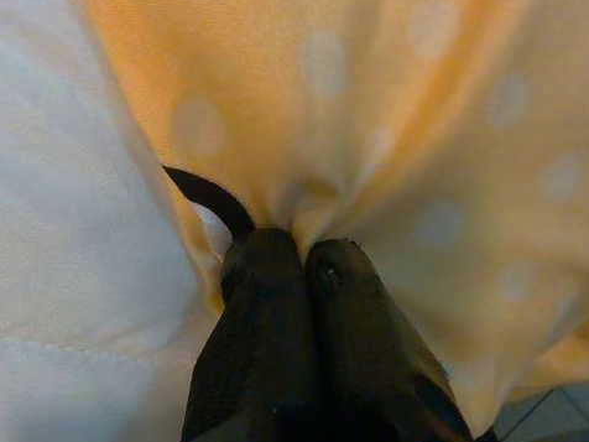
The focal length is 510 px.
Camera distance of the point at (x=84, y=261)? Its depth is about 91 mm.
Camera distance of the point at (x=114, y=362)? Its depth is about 98 mm.
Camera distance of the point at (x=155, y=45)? Its depth is about 78 mm.
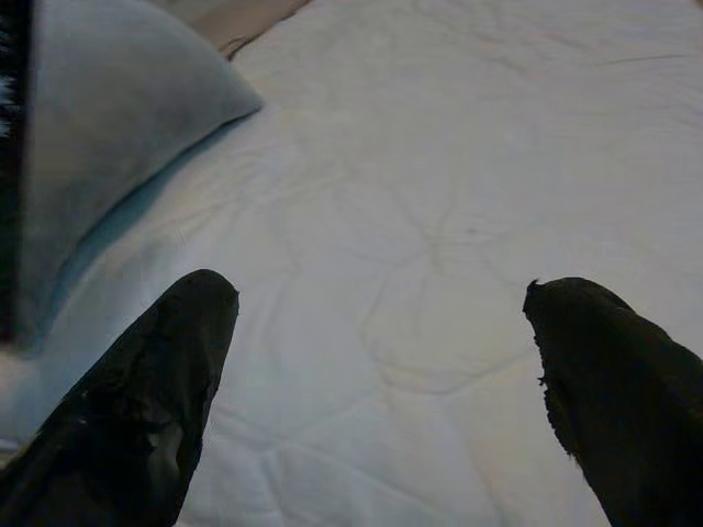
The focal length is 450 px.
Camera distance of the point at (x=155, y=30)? Its depth is about 438 mm.
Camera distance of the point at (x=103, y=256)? Its depth is about 371 mm.
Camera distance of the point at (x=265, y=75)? Its depth is about 639 mm.
